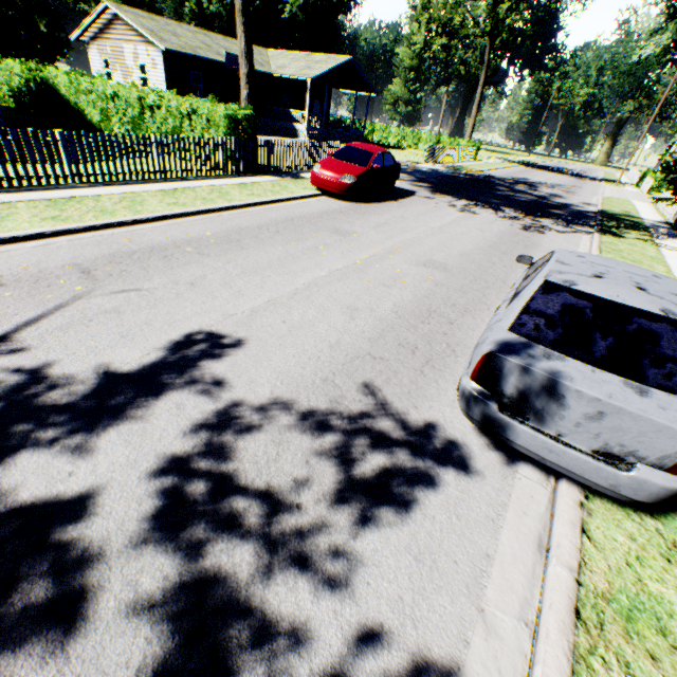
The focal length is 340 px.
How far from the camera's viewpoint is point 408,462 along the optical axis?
128 inches

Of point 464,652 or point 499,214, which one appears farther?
point 499,214

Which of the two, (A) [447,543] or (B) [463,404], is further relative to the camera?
(B) [463,404]

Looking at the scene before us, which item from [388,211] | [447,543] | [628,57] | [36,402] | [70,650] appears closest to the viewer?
[70,650]

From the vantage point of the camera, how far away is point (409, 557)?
8.38ft

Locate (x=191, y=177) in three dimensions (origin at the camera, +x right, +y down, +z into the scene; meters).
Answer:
(-5.03, -5.54, 11.62)

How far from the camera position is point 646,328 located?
9.88 ft

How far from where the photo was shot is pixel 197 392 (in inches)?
142

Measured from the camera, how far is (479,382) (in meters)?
3.21

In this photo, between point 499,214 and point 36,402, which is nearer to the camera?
point 36,402

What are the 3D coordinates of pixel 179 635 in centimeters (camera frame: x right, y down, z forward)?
(-95, 177, 202)

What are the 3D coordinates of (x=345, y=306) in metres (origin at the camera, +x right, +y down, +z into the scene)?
(0.12, -0.54, 5.67)

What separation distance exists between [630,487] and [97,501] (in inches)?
164

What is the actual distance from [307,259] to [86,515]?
5648 mm

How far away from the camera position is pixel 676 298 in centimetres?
333

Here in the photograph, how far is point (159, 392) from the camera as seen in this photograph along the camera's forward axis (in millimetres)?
3543

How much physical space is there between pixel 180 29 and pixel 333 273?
108 ft

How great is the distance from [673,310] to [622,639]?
8.91ft

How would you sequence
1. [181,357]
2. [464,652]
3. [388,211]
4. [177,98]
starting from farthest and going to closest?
[177,98] > [388,211] > [181,357] > [464,652]

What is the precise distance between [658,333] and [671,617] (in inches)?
84.1

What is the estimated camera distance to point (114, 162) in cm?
978

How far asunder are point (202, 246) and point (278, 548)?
6.10 meters

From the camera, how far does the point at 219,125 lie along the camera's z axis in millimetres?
12430
